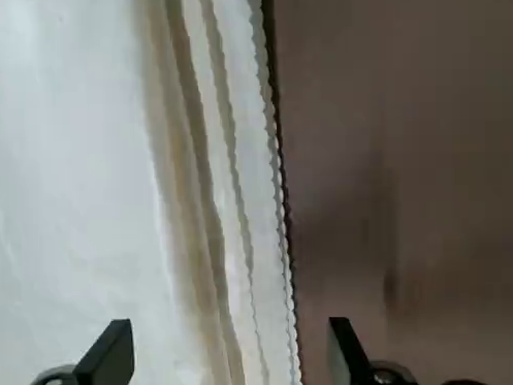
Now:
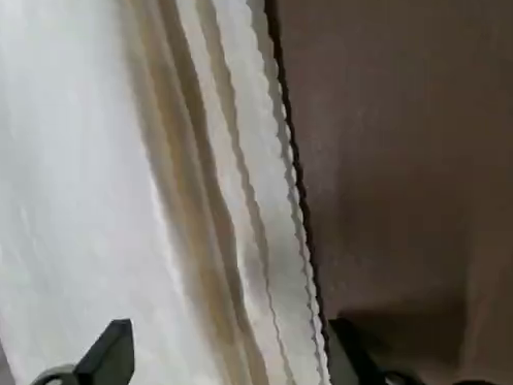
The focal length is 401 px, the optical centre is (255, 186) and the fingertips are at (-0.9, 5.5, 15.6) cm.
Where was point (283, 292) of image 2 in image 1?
[264, 294]
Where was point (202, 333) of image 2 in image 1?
[189, 329]
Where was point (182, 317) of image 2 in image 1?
[170, 315]
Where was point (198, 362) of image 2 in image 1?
[183, 357]
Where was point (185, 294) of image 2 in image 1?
[176, 296]
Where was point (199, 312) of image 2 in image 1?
[187, 310]
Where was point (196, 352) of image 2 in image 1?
[181, 346]
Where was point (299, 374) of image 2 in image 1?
[272, 363]
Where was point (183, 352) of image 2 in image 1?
[167, 347]
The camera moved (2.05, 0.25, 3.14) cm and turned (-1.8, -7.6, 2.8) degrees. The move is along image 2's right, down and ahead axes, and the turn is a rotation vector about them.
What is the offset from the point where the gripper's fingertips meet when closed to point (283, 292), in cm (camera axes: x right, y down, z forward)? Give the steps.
Match in image 1: (264, 294)
Lens distortion: small
With the camera's turn undone = (264, 294) rotated by (1.8, 7.6, -2.8) degrees = (322, 280)
Parallax in x = 322 - 283 = 39 px
Pixels from centre = 322 - 255 = 67 px
Depth = (focal length · move right - pixels from centre · move ahead) / parallax = (401 · 2.05 - 67 · 3.14) / 39 = (822.05 - 210.38) / 39 = 611.67 / 39 = 15.7 cm
Right of the camera = (x - centre x) · depth / focal length = (283 - 255) · 15.7 / 401 = 1.1 cm
Down from the camera = (y - centre y) · depth / focal length = (292 - 186) · 15.7 / 401 = 4.2 cm
Offset = (right, down, depth) - fingertips = (1.1, 4.2, 15.7) - (-0.9, 5.5, 15.6) = (2.0, -1.3, 0.1) cm
Would closing now pinch that exact spot? maybe
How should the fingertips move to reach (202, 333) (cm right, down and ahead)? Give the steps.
Match in image 1: (189, 329)
Lens distortion: small
With the camera's turn undone = (189, 329) rotated by (1.8, 7.6, -2.8) degrees = (250, 315)
Parallax in x = 250 - 202 = 48 px
Pixels from centre = 250 - 255 = -5 px
Depth = (focal length · move right - pixels from centre · move ahead) / parallax = (401 · 2.05 - (-5) · 3.14) / 48 = (822.05 - (-15.7)) / 48 = 837.75 / 48 = 17.5 cm
Right of the camera = (x - centre x) · depth / focal length = (202 - 255) · 17.5 / 401 = -2.3 cm
Down from the camera = (y - centre y) · depth / focal length = (333 - 186) · 17.5 / 401 = 6.4 cm
Offset = (right, down, depth) - fingertips = (-2.3, 6.4, 17.5) - (-0.9, 5.5, 15.6) = (-1.4, 0.9, 1.9) cm
Would closing now pinch that exact spot? no
